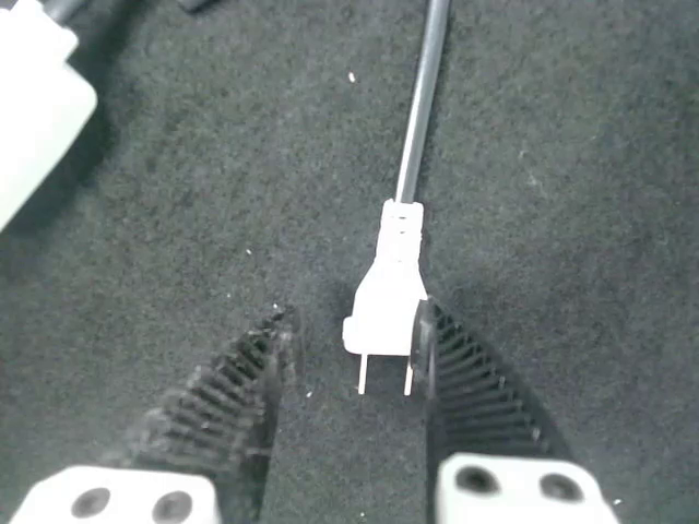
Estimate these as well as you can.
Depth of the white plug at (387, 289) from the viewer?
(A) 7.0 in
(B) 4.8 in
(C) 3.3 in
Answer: B
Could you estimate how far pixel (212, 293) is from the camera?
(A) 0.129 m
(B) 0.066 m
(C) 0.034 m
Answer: A
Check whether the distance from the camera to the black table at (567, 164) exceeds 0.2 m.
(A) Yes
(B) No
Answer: B
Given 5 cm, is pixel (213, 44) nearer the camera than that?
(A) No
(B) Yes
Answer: A
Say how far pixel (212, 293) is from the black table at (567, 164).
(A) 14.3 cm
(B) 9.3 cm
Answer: B
